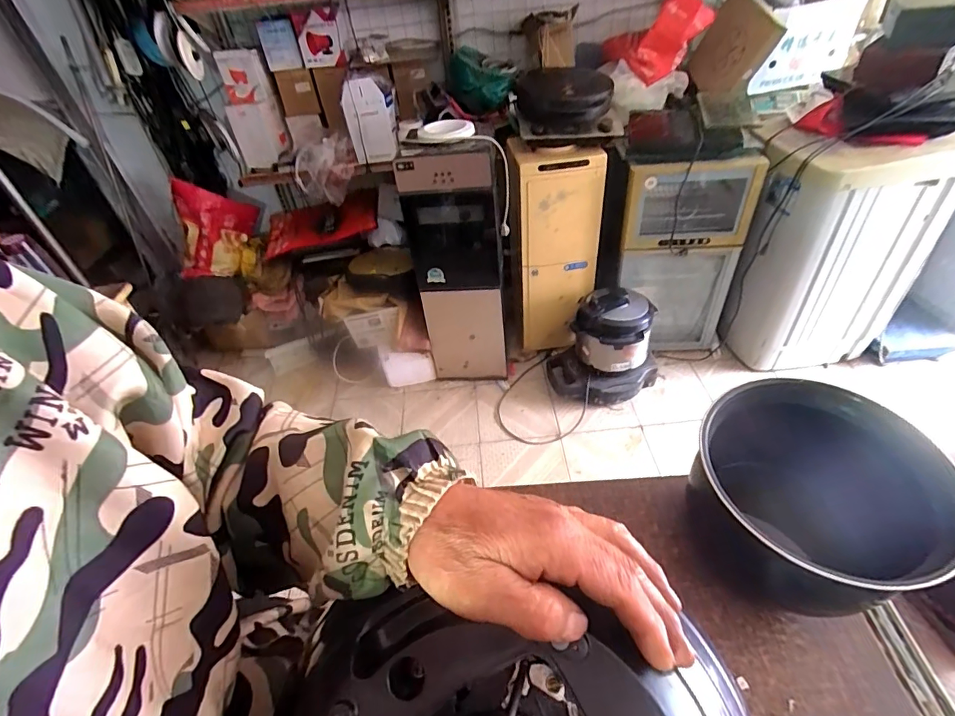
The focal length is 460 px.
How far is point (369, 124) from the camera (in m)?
1.539
